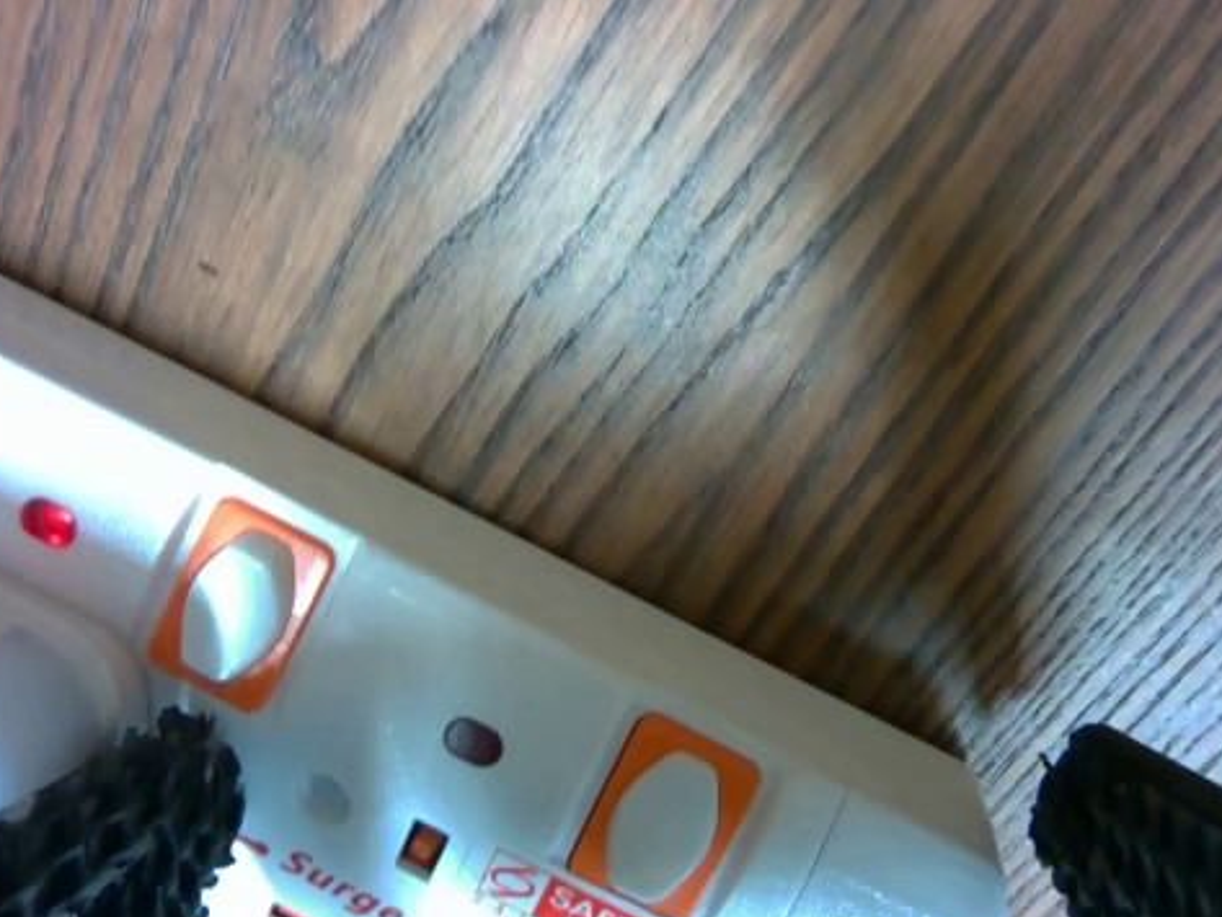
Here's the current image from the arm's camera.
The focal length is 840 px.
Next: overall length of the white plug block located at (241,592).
approximately 1.7 cm
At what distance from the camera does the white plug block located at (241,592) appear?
approximately 9.3 cm
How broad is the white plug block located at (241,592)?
approximately 1.1 cm
